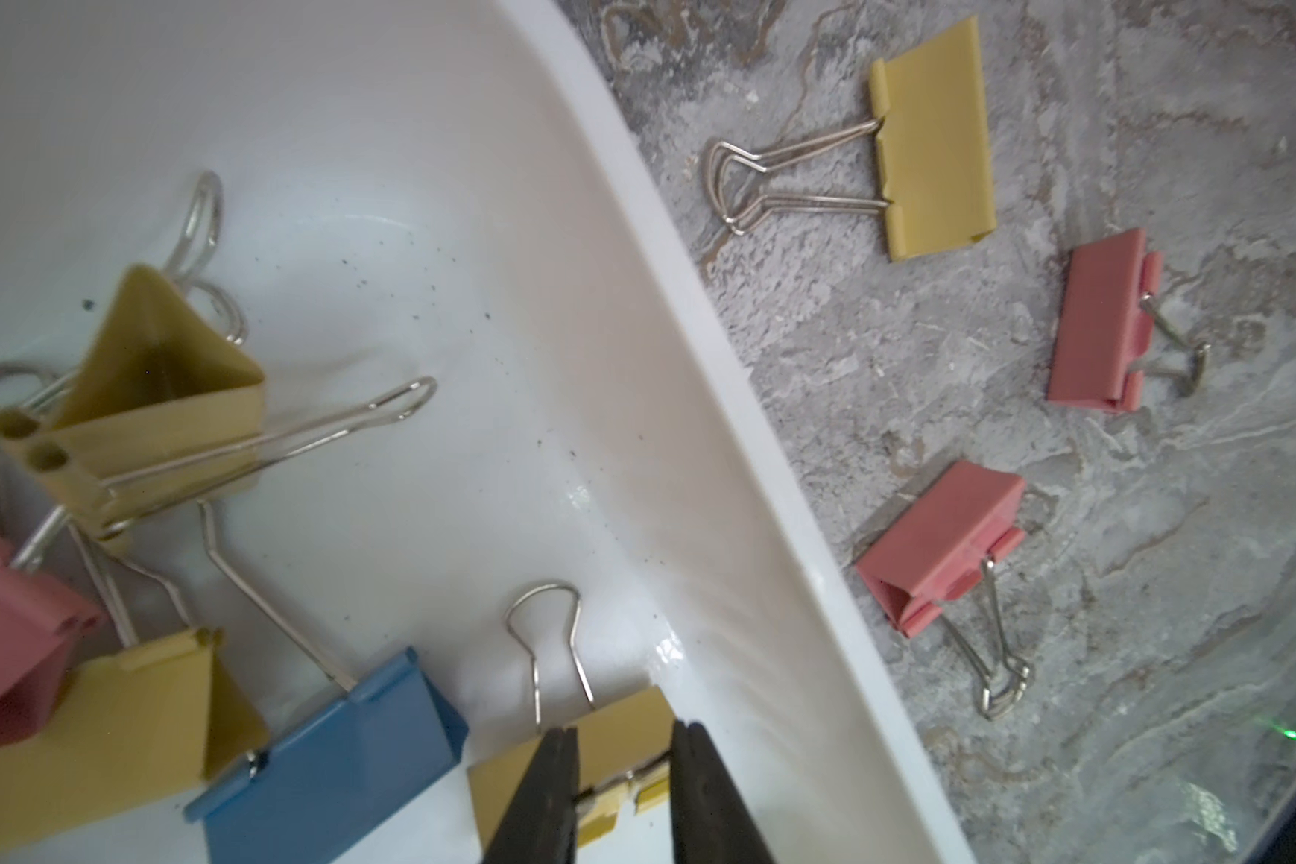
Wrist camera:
Quick question, how long is the pink clip seen at (922,569) in centimetres?
5
Let me know the depth of the pink clip seen at (922,569). (Unit: centimetres)
14
What's the z-distance of the yellow binder clip seen at (927,122) from the camera in centimetres?
13
